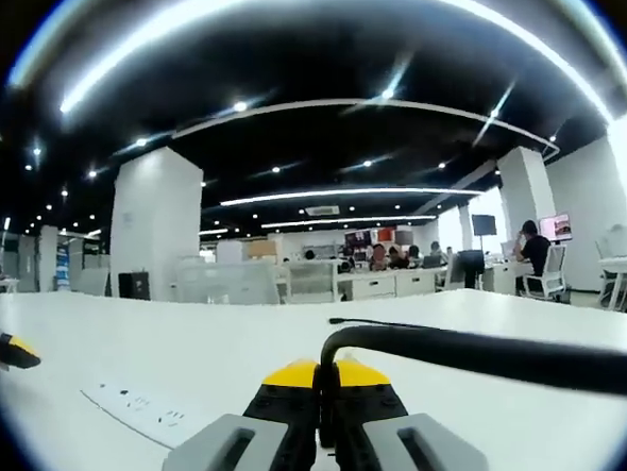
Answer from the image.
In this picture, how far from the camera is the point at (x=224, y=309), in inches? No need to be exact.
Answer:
About 27 in.
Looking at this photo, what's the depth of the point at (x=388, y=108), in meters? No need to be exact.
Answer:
About 2.73 m.
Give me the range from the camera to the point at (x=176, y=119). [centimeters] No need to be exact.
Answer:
About 244 cm.
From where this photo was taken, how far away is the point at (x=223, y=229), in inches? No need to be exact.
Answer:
About 201 in.
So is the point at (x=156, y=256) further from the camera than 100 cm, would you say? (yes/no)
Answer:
Yes.
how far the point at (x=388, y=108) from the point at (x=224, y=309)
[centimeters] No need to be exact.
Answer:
About 322 cm.
